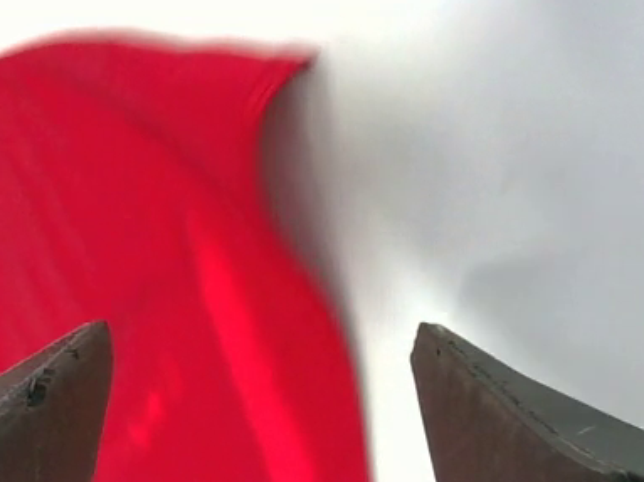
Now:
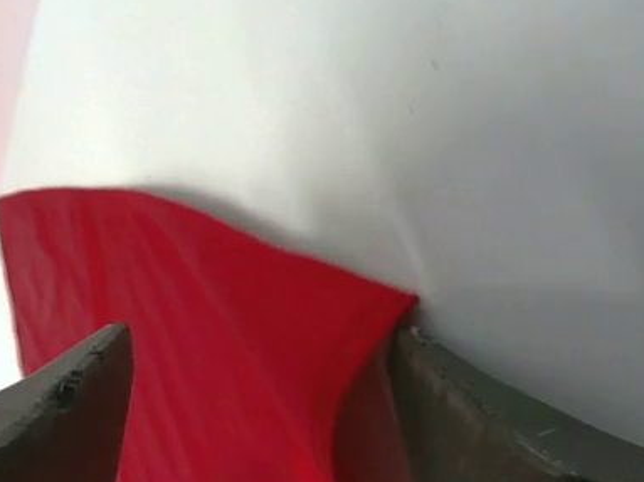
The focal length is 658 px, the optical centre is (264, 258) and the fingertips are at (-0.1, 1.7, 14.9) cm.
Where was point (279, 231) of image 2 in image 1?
[177, 32]
